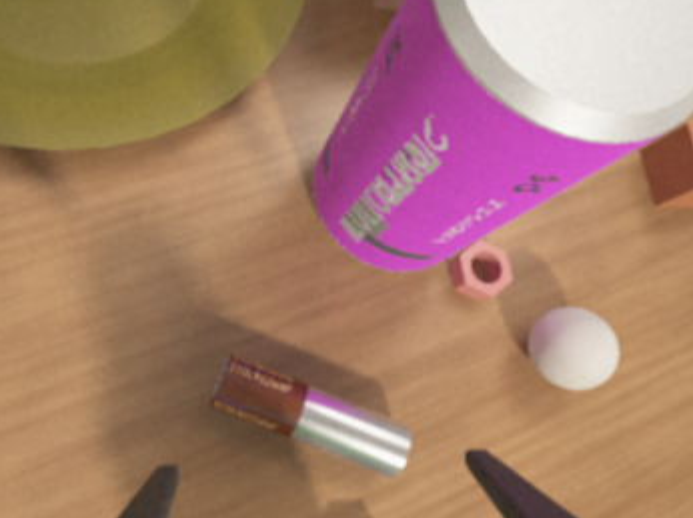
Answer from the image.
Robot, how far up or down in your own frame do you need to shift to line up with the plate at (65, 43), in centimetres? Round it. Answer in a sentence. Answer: That's 12 centimetres up, gripper frame.
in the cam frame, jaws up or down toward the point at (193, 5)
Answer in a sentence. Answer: The answer is up.
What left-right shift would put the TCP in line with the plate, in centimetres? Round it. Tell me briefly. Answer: Maybe 9 centimetres left.
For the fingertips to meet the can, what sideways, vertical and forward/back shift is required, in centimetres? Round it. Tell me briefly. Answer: Roughly 4 centimetres right, 8 centimetres up and 2 centimetres back.
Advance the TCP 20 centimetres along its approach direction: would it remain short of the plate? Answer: nope
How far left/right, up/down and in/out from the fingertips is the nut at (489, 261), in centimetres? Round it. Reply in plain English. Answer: 8 centimetres right, 3 centimetres up and 10 centimetres forward in the gripper frame.
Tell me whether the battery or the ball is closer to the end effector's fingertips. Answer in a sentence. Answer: Pretty sure it's the battery.
